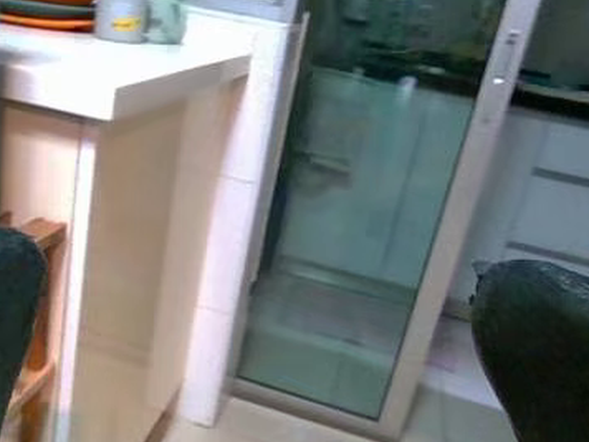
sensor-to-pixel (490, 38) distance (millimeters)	1205
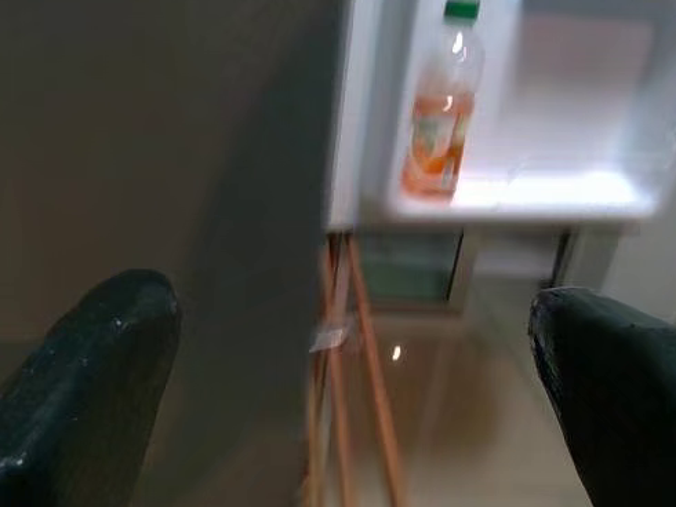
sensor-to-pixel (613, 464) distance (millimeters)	80
